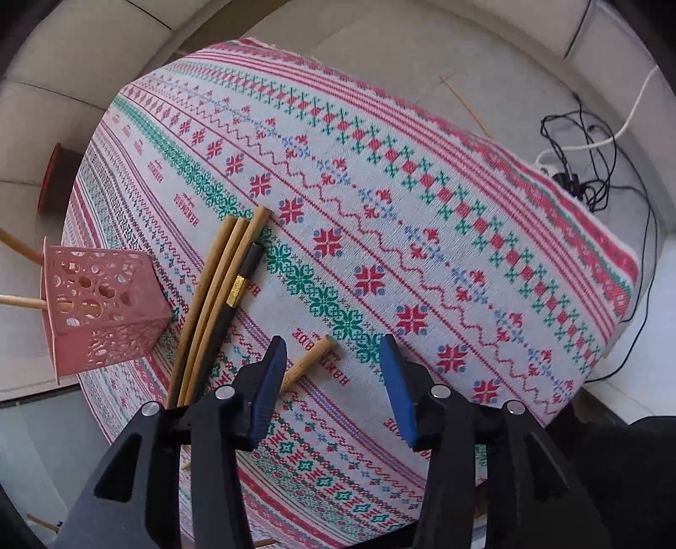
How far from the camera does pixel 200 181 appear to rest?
0.165m

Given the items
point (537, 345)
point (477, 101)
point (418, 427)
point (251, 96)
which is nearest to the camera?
point (418, 427)

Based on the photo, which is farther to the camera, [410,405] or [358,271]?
[358,271]

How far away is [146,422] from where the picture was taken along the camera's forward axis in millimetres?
57

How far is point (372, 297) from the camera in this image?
12.9 centimetres

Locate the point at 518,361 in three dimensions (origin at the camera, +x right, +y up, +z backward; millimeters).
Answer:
(95, -42, -105)

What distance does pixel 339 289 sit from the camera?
13.5 cm

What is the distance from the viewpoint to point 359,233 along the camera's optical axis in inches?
5.12

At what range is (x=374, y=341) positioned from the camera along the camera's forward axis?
13.0 cm

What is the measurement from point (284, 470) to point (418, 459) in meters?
0.096

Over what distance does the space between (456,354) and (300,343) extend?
0.274 ft

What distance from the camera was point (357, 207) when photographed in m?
0.130

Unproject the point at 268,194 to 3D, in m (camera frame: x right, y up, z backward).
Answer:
(-0.039, 0.050, -0.146)

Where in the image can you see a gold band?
(237, 296)

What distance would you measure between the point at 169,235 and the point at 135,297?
0.185 feet

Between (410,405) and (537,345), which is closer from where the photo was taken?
(410,405)

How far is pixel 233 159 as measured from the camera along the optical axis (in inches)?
6.08

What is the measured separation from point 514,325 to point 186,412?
0.147 m
